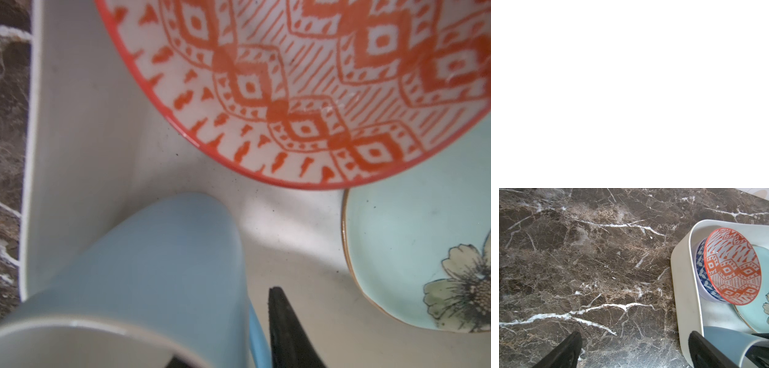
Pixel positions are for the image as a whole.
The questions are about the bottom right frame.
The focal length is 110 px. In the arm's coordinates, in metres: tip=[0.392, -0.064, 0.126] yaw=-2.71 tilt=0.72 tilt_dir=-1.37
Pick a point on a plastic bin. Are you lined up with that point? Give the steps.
Plastic bin: pixel (684, 288)
Spot straight below the gripper: (621, 320)
Error right in the image ~ 0.103 m
Error up in the image ~ 0.051 m
Image right, in the arm's axes = (cos(yaw), sin(yaw)) = (cos(-2.71), sin(-2.71)) = (-0.908, -0.418)
Image up, in the arm's axes = (-sin(yaw), cos(yaw)) = (0.418, -0.908)
Move = error right * image right + error up * image up = 0.103 * (-0.908, -0.418) + 0.051 * (0.418, -0.908) = (-0.072, -0.089) m
Goal = tip + move = (0.392, -0.064) + (-0.072, -0.089) = (0.320, -0.153) m
Distance to move = sqrt((-0.072)**2 + (-0.089)**2) = 0.114 m
Lined up (within 0.02 m)? 0.114 >= 0.02, so no
